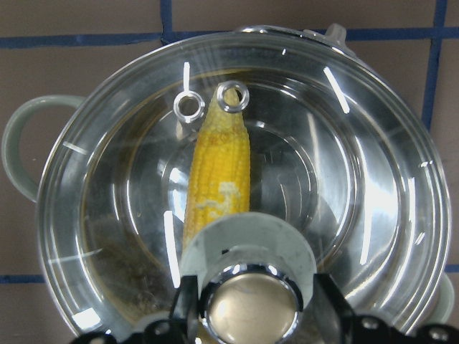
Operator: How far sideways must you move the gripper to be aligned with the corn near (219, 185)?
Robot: Left by 2.1 centimeters
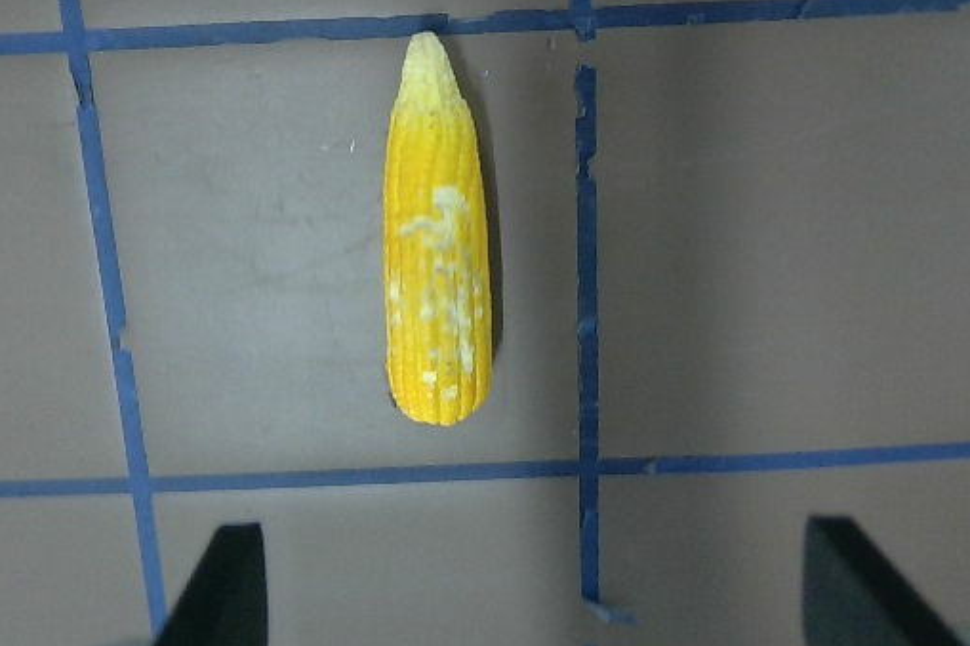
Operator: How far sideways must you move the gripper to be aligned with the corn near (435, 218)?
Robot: Left by 2.3 centimeters
